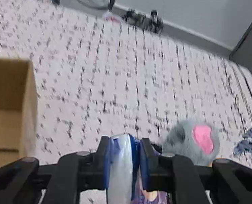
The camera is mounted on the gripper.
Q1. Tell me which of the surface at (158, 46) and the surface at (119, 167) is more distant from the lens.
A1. The surface at (158, 46) is more distant.

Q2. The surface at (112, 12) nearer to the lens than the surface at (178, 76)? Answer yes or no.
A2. no

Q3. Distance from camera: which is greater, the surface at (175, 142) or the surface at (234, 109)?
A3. The surface at (234, 109) lies farther out.

